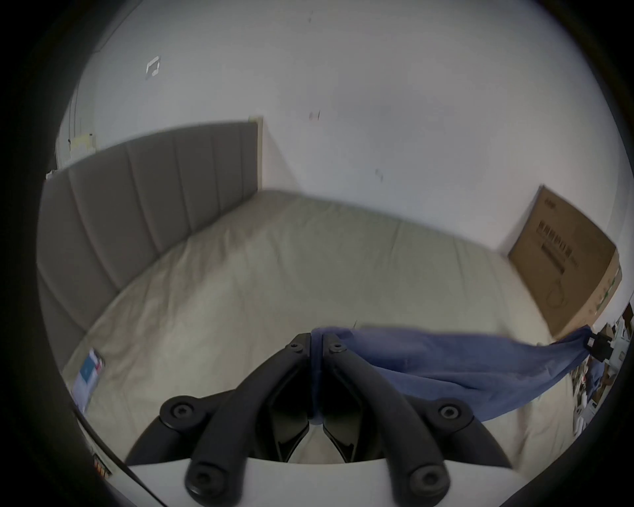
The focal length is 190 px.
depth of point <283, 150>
Estimated at 82.7 centimeters.
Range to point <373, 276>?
Roughly 47.1 centimeters.
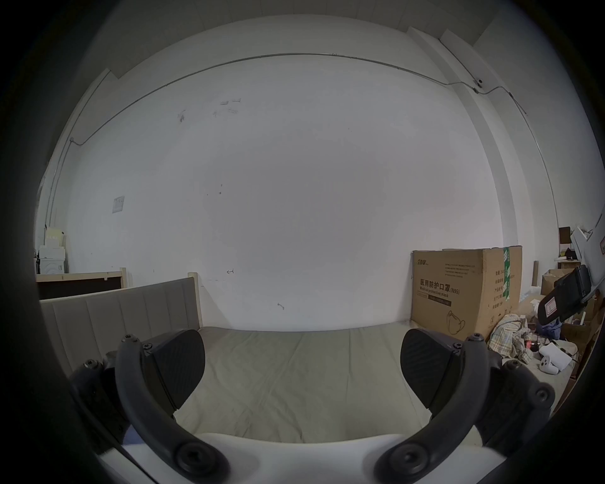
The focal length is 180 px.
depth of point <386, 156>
Estimated at 116.2 centimeters.
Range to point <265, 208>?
Roughly 114.2 centimeters.
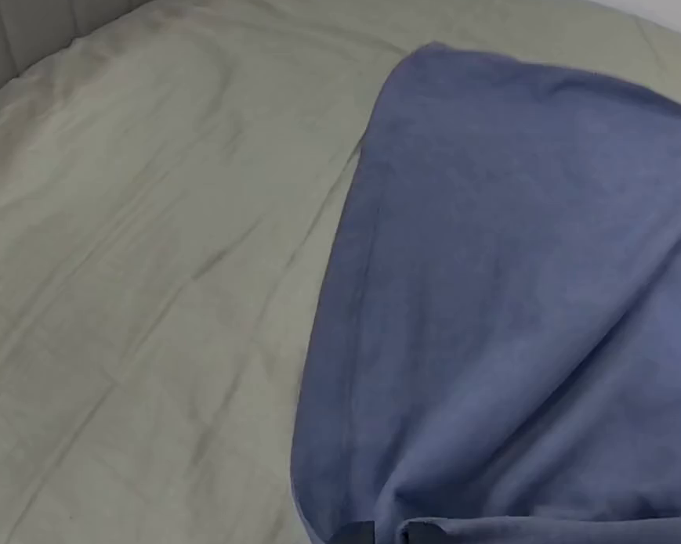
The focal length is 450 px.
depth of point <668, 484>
Estimated at 12.4 centimeters.
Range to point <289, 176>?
Roughly 26.5 centimeters.
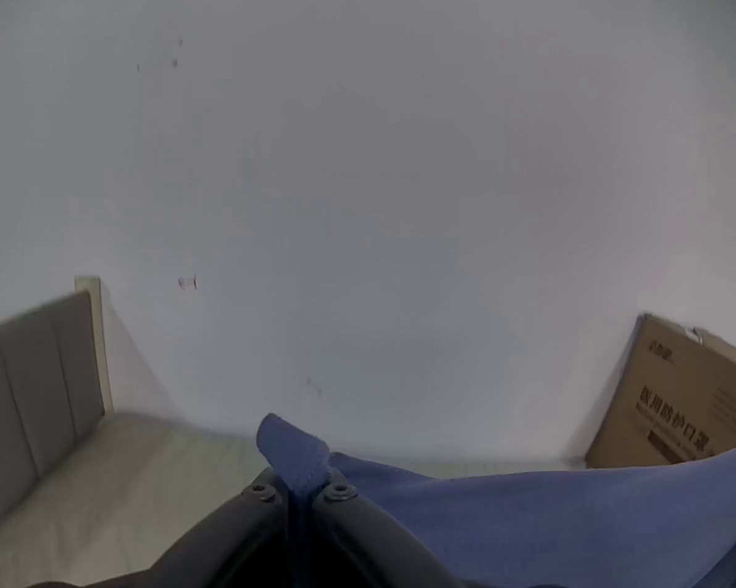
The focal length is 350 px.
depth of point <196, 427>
Estimated at 80.9 centimeters.
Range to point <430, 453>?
Roughly 89.4 centimeters.
